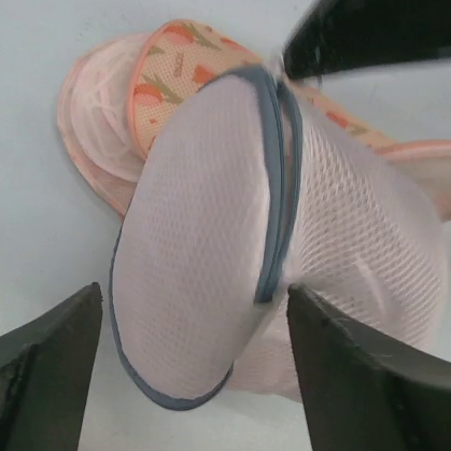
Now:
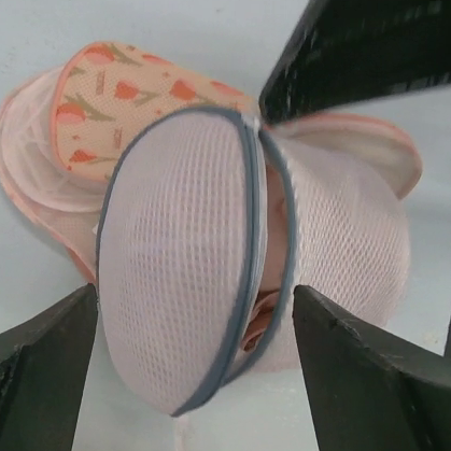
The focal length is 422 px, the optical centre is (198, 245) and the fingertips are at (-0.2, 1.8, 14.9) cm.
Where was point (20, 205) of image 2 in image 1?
[82, 167]
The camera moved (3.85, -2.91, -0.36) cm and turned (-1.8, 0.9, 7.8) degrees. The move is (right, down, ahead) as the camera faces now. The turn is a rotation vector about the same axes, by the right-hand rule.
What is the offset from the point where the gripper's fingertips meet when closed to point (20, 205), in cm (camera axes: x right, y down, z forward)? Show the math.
In image 1: (82, 167)
Lens distortion: small
With the camera's turn undone = (82, 167) rotated by (1.8, -0.9, -7.8) degrees = (64, 170)
Shift in x = 64 - 20 = 44 px
Pixels from centre = 64 - 198 = -134 px
Depth = (focal length * move right - pixels from centre * move ahead) / shift = (422 * 3.85 - (-134) * (-0.36)) / 44 = (1624.7 - 48.24) / 44 = 1576.46 / 44 = 35.8 cm
Right of the camera = (x - centre x) * depth / focal length = (20 - 198) * 35.8 / 422 = -15.1 cm
Down from the camera = (y - centre y) * depth / focal length = (205 - 245) * 35.8 / 422 = -3.4 cm
Offset = (right, down, depth) - fingertips = (-15.1, -3.4, 35.8) - (-0.2, 1.8, 14.9) = (-14.9, -5.2, 20.9) cm
Would closing now pinch that exact spot? no
